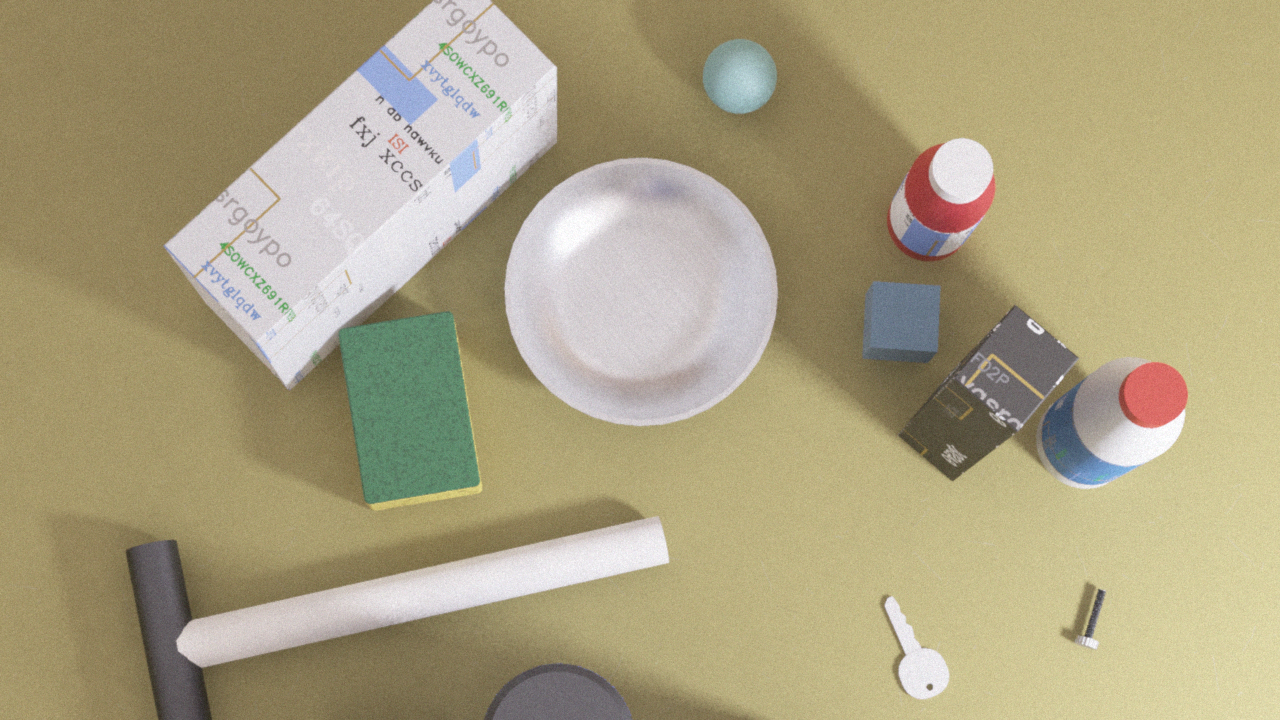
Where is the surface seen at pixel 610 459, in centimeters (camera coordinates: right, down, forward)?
(-1.6, 5.3, 132.7)

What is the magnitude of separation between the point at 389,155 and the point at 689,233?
8.09 inches

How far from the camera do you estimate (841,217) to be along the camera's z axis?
1.35 metres

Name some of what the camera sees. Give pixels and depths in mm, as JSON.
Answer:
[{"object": "key", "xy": [916, 659], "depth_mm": 1311}, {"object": "block", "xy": [901, 322], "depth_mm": 1308}]

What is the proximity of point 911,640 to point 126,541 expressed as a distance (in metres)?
0.41

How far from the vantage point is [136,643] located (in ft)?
4.28

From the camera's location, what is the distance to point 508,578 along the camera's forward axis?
50.76 inches

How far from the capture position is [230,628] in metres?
1.28

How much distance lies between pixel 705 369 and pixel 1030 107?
233 millimetres

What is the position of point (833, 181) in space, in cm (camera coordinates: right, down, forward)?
(10.5, -9.7, 135.6)

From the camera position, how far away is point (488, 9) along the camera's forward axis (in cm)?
121.5

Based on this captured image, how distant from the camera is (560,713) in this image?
3.920ft

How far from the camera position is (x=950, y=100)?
4.479ft

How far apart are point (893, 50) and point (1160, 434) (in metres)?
0.29

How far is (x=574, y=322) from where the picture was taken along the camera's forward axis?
1334mm
